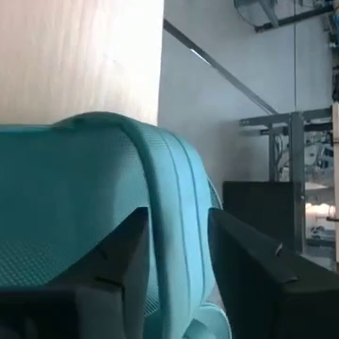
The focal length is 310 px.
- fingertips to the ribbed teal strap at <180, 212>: 1.2 centimetres
